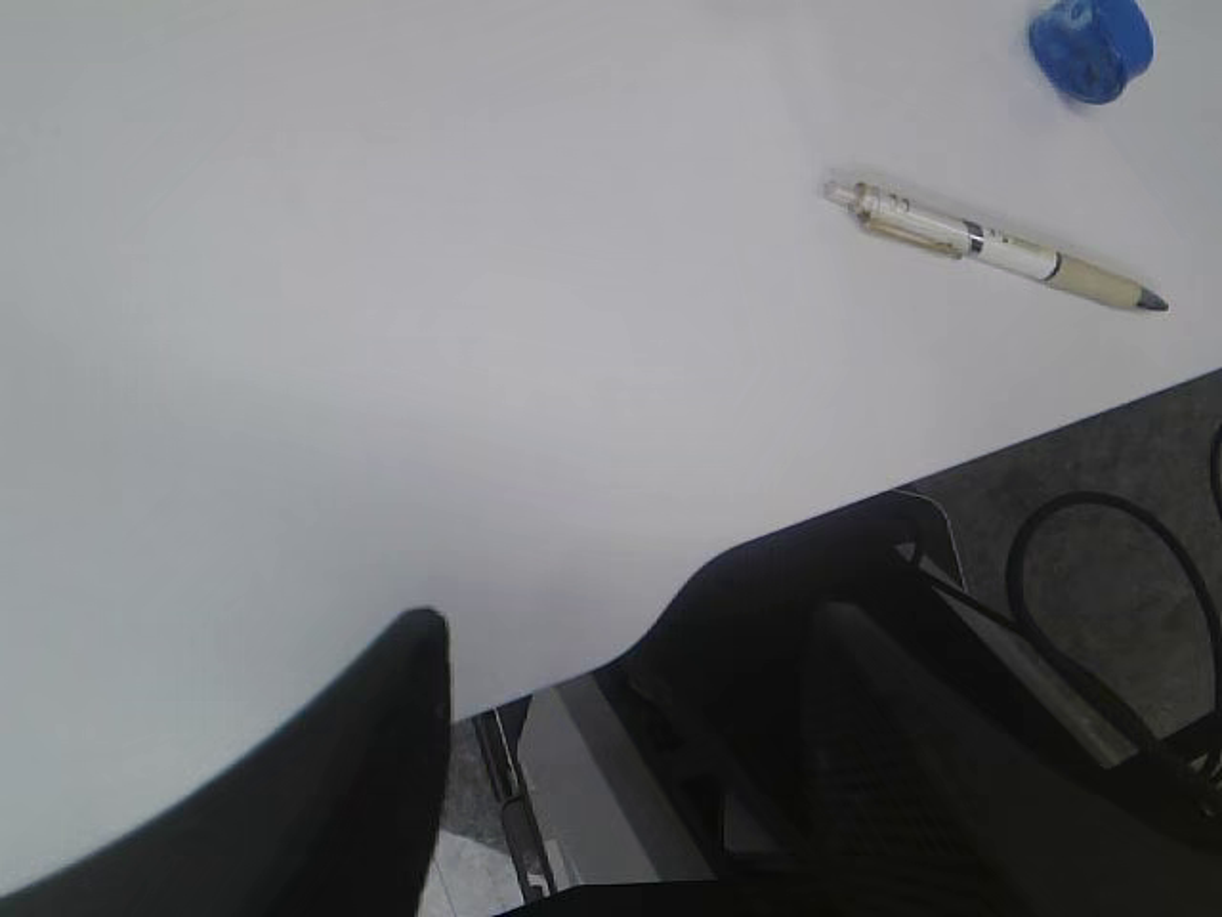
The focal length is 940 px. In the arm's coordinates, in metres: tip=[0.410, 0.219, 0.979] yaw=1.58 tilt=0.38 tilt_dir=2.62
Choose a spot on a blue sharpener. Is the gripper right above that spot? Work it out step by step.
Blue sharpener: at (1091, 41)
Spot straight below the gripper: (502, 490)
Gap right in the image ~ 0.211 m
Gap up in the image ~ 0.163 m
Image right, in the arm's axes = (cos(yaw), sin(yaw)) = (cos(1.58), sin(1.58)) = (-0.009, 1.000)
Image up, in the arm's axes = (-sin(yaw), cos(yaw)) = (-1.000, -0.009)
Move = gap right * image right + gap up * image up = 0.211 * (-0.009, 1.000) + 0.163 * (-1.000, -0.009) = (-0.165, 0.210) m
New position = tip + move = (0.410, 0.219) + (-0.165, 0.210) = (0.245, 0.429) m
Distance to move = sqrt((-0.165)**2 + 0.210**2) = 0.267 m
Lined up (within 0.02 m)? 0.267 >= 0.02, so no
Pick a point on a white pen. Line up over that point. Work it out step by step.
White pen: at (993, 245)
Spot straight below the gripper: (502, 490)
Gap right in the image ~ 0.184 m
Gap up in the image ~ 0.091 m
Image right, in the arm's axes = (cos(yaw), sin(yaw)) = (cos(1.58), sin(1.58)) = (-0.009, 1.000)
Image up, in the arm's axes = (-sin(yaw), cos(yaw)) = (-1.000, -0.009)
Move = gap right * image right + gap up * image up = 0.184 * (-0.009, 1.000) + 0.091 * (-1.000, -0.009) = (-0.093, 0.183) m
New position = tip + move = (0.410, 0.219) + (-0.093, 0.183) = (0.317, 0.402) m
Distance to move = sqrt((-0.093)**2 + 0.183**2) = 0.205 m
Lined up before moving (within 0.02 m)? 0.205 >= 0.02, so no
